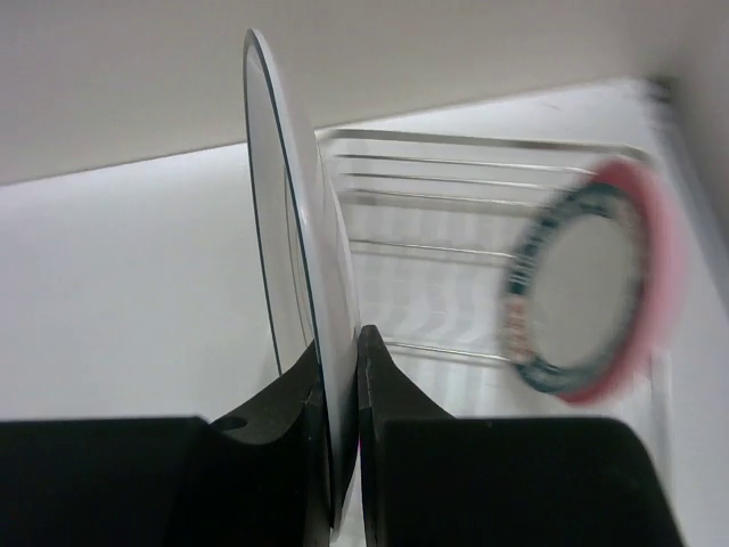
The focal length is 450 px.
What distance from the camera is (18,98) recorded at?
18.90 inches

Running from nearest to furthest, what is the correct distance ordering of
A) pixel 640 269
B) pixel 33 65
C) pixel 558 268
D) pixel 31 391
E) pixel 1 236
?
pixel 640 269, pixel 558 268, pixel 33 65, pixel 31 391, pixel 1 236

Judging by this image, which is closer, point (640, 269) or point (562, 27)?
point (640, 269)

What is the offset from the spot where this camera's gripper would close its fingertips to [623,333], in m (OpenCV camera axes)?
(0.185, 0.020, 0.163)

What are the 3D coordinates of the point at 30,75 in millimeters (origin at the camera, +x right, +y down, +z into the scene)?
(-344, -206, 455)

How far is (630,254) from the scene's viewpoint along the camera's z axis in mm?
325

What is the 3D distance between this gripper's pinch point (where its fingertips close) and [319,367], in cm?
4.6

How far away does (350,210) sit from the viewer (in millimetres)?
533

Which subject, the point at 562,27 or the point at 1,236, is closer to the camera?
the point at 562,27

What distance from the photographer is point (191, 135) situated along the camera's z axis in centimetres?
56.2

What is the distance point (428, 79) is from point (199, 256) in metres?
0.341

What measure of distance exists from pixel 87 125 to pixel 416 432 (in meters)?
0.626

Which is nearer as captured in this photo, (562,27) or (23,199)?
(562,27)

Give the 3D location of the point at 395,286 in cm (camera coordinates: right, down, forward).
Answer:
(3.2, 1.1, 49.5)

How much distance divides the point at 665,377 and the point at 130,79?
622 millimetres

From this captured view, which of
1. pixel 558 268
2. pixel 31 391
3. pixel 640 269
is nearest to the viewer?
pixel 640 269

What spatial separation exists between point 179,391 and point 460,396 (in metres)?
0.301

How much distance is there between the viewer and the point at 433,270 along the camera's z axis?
496mm

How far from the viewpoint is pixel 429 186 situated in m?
0.531

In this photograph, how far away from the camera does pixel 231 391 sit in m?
0.481

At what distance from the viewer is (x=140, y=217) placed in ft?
1.867

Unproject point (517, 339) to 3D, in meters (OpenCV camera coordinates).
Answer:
(0.145, 0.060, 0.432)

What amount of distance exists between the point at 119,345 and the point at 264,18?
38.7cm

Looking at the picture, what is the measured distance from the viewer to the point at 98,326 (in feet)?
1.729

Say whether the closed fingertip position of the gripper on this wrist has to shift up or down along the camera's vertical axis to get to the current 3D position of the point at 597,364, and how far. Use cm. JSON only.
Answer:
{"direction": "down", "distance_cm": 4.5}

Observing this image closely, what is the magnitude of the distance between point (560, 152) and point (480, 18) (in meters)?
0.177

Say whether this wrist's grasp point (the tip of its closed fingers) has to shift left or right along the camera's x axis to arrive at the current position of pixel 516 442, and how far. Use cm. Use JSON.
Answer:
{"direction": "right", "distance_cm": 1.6}
